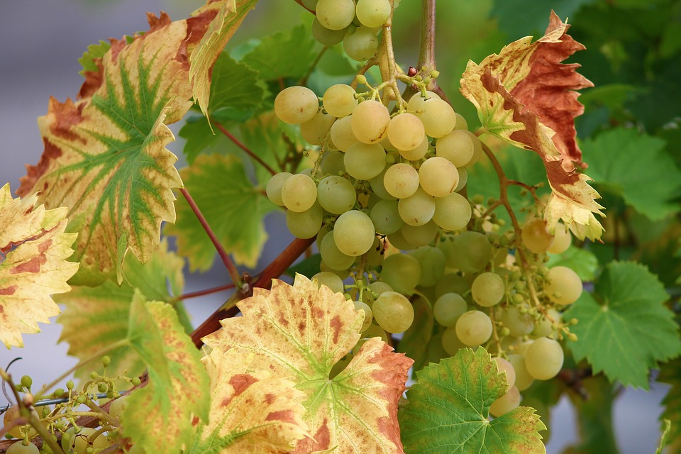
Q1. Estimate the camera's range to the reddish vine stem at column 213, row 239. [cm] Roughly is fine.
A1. Close to 39 centimetres.

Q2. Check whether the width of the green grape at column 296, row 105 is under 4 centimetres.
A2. yes

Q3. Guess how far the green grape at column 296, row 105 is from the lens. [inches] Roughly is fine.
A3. It's roughly 14 inches from the lens.

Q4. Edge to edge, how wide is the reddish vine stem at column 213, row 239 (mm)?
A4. About 3 millimetres across.

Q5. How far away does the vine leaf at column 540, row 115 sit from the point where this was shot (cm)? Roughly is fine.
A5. Somewhere near 37 centimetres.

